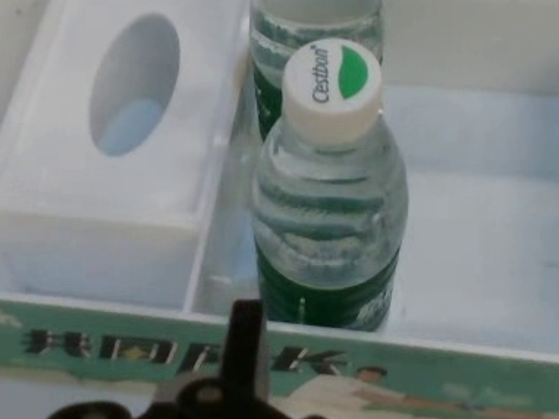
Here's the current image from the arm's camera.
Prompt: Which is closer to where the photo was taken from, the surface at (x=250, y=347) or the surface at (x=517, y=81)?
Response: The surface at (x=250, y=347).

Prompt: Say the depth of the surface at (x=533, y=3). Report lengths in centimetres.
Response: 45.1cm.

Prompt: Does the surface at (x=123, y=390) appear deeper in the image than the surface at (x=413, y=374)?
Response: Yes.

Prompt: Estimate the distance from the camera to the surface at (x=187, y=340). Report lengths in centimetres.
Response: 37.7cm.

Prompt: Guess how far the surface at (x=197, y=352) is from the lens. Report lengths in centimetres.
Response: 38.7cm.

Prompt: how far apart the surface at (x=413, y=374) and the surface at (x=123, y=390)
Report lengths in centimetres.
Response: 14.3cm.

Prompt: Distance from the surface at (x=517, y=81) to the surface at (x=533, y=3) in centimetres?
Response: 5.9cm.

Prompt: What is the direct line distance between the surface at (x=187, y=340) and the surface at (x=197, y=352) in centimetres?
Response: 1.2cm.

